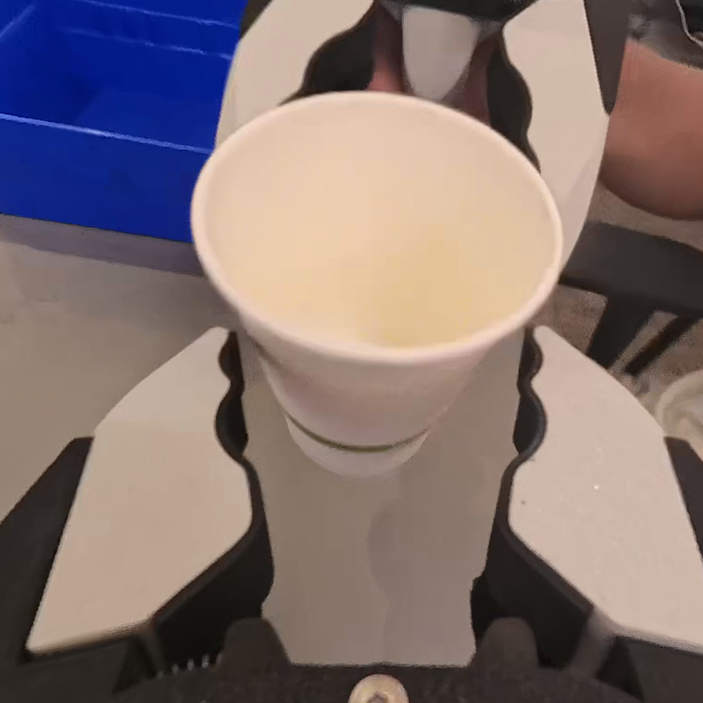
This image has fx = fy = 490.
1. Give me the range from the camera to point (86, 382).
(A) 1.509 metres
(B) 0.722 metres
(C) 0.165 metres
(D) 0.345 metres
D
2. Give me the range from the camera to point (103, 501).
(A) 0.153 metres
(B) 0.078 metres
B
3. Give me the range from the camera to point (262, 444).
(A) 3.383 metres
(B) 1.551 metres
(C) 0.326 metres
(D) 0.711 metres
C
